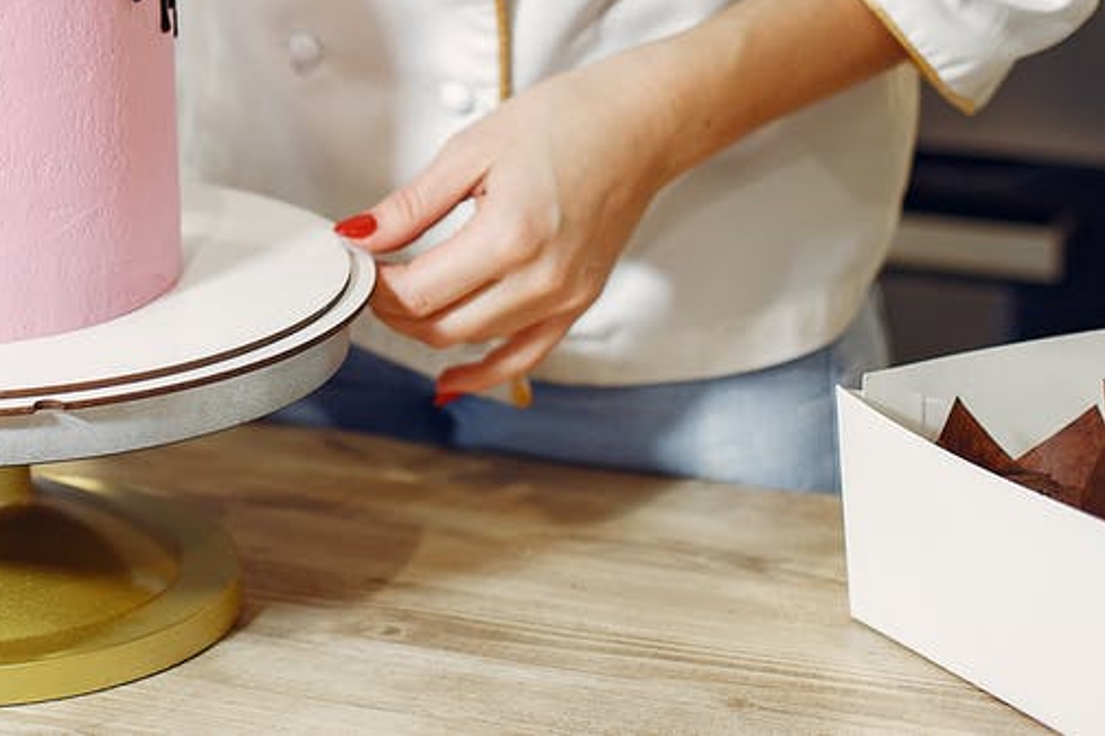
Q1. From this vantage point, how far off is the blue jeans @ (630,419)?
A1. 1.71 metres

